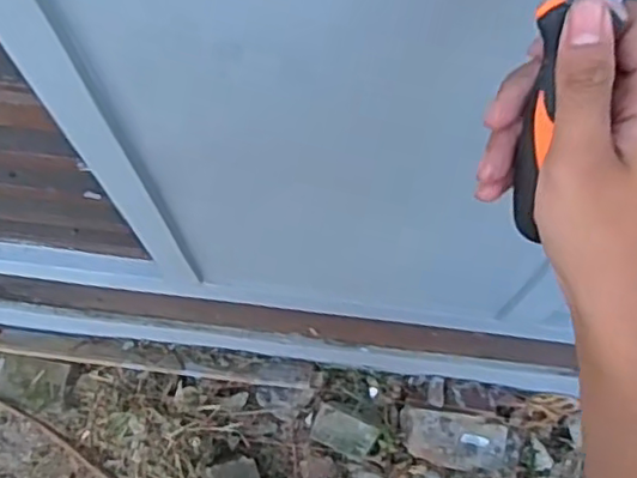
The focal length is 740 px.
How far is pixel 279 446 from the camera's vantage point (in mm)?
1511

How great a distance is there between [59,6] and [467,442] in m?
1.193

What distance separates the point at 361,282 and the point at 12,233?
0.517 meters

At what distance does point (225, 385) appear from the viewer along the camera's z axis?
1494mm

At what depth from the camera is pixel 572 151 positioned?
0.304 meters

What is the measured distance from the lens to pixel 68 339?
1526 millimetres

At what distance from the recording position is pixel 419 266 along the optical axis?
1013 mm

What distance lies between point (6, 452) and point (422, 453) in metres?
0.879

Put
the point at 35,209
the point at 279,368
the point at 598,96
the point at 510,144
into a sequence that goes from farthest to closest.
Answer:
the point at 279,368
the point at 35,209
the point at 510,144
the point at 598,96

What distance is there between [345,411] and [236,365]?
243 millimetres

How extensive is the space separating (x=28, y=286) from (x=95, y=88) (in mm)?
865

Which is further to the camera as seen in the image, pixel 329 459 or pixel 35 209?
pixel 329 459

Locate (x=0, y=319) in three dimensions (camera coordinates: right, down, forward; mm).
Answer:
(-644, 163, 1472)

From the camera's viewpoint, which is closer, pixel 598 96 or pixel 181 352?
pixel 598 96

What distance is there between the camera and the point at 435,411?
1463mm

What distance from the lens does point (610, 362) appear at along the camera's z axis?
32.9 cm

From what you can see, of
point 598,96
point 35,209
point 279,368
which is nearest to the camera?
point 598,96

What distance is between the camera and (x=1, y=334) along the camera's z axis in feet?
5.126

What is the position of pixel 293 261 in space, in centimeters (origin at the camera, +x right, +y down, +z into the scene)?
(-3.5, 3.3, 103.2)

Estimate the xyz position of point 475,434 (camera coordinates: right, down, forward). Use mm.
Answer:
(314, 390, 1461)

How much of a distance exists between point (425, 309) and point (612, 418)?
0.720 m

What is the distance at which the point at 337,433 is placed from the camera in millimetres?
1453

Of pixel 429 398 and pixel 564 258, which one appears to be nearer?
pixel 564 258
